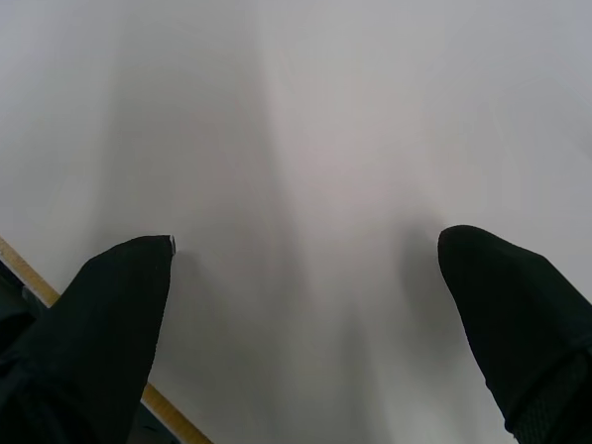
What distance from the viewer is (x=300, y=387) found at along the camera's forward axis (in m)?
0.092

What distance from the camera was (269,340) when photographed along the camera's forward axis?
0.318ft

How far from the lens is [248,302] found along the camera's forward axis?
101mm

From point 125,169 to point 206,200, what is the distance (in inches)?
1.15

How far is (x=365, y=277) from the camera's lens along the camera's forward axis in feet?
0.347

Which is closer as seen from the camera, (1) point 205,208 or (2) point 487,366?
(2) point 487,366

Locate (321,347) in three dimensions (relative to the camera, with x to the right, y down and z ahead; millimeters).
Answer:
(6, 31, 97)

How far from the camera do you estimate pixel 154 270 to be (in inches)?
3.30

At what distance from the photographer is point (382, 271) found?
10.7 cm

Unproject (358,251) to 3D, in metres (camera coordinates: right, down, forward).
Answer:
(0.017, 0.008, 0.109)

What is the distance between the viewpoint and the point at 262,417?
0.089 metres

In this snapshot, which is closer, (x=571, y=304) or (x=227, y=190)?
(x=571, y=304)

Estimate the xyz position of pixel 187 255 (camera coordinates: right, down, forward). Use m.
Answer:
(-0.030, 0.009, 0.107)

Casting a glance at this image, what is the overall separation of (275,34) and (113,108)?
0.231ft

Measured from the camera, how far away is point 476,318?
8.0cm

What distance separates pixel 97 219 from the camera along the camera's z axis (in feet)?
0.370

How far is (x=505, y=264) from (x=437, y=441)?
0.146 feet

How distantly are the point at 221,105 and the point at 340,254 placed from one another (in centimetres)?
6.9

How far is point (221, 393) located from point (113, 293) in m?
0.039

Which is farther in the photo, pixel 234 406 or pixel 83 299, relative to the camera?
pixel 234 406

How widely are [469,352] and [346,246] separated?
0.041 meters
